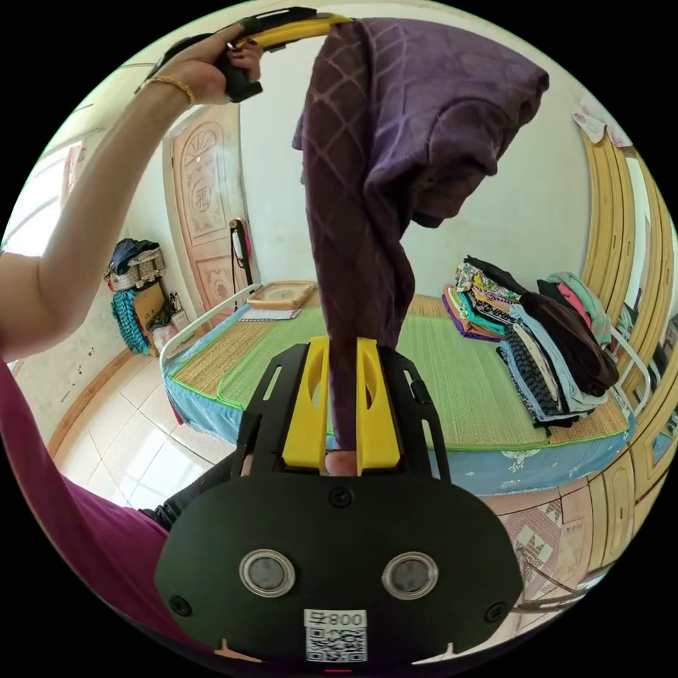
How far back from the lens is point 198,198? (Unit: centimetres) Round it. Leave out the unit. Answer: 122
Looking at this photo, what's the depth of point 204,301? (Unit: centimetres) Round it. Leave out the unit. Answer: 189
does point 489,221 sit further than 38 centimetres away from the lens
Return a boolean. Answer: True
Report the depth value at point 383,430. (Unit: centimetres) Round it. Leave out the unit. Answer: 7
